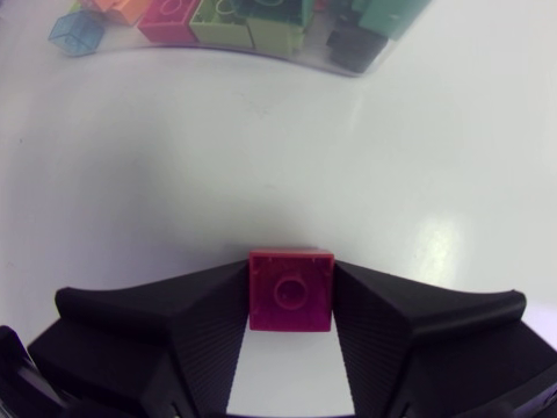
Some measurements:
Out of the magenta square brick seen at (x=291, y=292) and the spot at (x=399, y=178), closest to the camera is the magenta square brick seen at (x=291, y=292).
Out of the spot at (x=312, y=328) and the spot at (x=176, y=45), closest to the camera is the spot at (x=312, y=328).
From the viewpoint of this photo, the spot at (x=390, y=168) is 11.8 centimeters away.
Seen from the camera, the spot at (x=432, y=117) lies at a depth of 11.7 centimeters.
The depth of the spot at (x=362, y=262) is 11.6 centimeters.
The distance between the lens and the spot at (x=325, y=71) is 12.1 centimeters.
